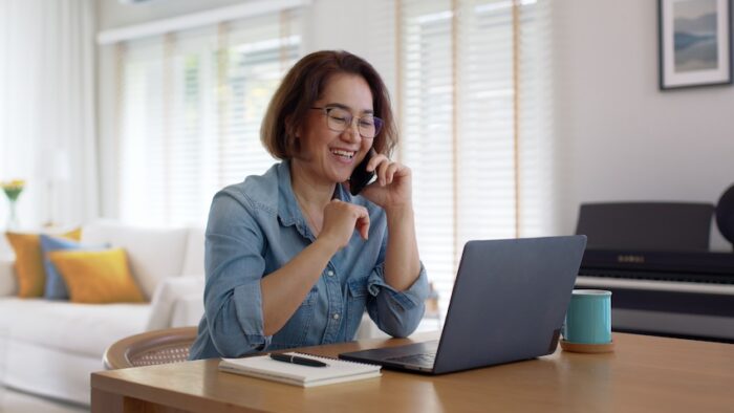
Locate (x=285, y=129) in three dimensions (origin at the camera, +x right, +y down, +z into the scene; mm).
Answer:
(-176, -167, 1968)

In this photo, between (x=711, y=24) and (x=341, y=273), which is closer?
(x=341, y=273)

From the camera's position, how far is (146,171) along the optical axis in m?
5.96

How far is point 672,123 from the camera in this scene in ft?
12.0

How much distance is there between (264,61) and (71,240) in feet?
4.91

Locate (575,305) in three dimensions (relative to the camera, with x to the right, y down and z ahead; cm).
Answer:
(36, 17, 158)

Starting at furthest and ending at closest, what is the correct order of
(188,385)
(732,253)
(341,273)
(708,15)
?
(708,15)
(732,253)
(341,273)
(188,385)

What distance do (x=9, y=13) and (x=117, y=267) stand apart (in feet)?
6.97

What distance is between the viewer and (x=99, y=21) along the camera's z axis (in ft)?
20.7

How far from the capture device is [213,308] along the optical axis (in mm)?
1589

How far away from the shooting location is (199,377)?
1281 millimetres

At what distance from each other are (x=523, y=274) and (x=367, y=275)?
0.57m

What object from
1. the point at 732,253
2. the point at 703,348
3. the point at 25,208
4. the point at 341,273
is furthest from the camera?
the point at 25,208

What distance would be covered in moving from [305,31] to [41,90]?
2.02 meters

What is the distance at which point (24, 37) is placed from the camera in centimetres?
590

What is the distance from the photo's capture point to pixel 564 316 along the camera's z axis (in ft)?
4.95

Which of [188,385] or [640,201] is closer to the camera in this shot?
[188,385]

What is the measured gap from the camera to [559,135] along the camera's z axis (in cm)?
399

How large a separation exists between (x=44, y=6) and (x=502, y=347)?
541 cm

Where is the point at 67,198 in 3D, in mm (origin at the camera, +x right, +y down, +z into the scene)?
(-2016, -53, 6125)

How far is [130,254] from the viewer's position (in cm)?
498

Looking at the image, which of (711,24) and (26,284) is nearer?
(711,24)

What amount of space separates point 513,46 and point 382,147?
7.40 ft
